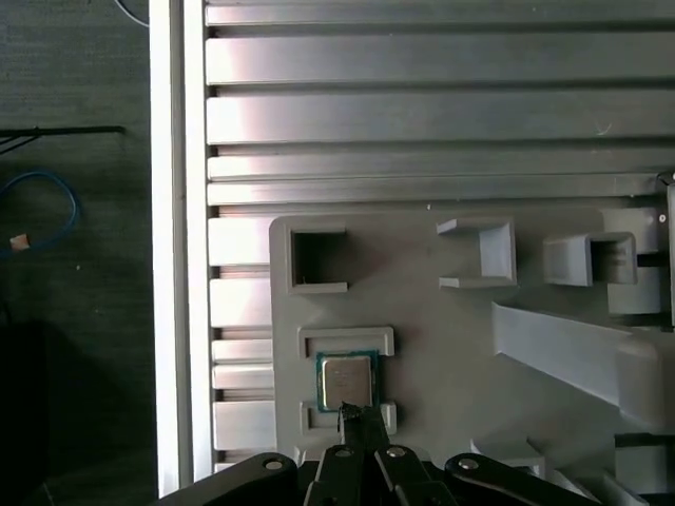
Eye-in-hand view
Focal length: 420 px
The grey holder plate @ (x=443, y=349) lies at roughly 27 centimetres from the camera.
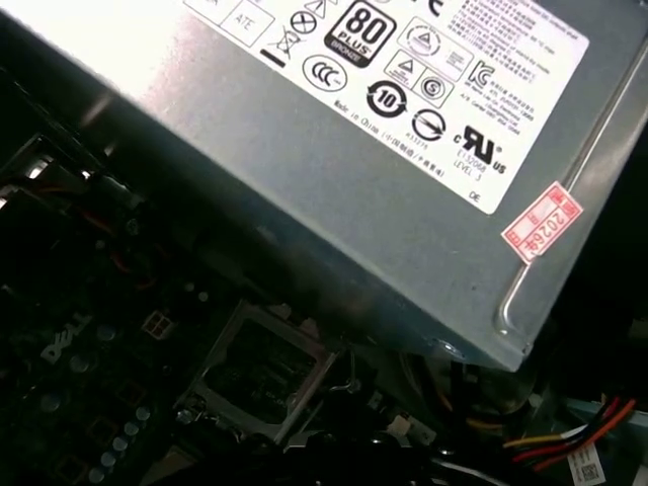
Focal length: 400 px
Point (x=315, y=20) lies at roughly 7 centimetres from the camera.
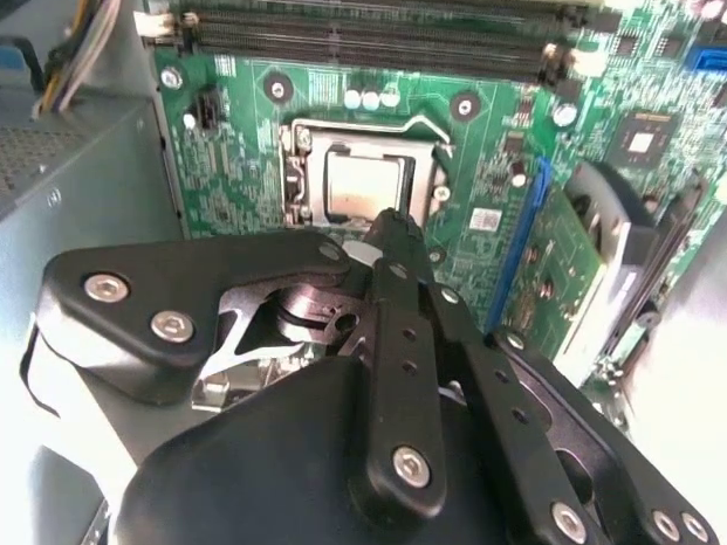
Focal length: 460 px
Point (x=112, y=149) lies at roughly 18 centimetres from the camera.
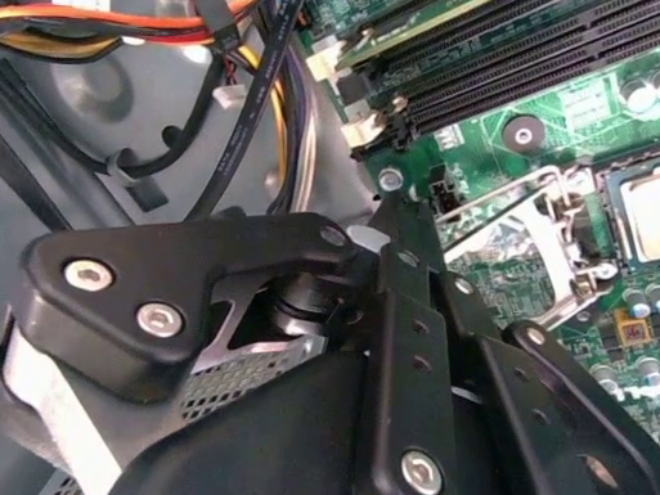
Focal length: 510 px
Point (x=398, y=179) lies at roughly 17 centimetres from the camera.
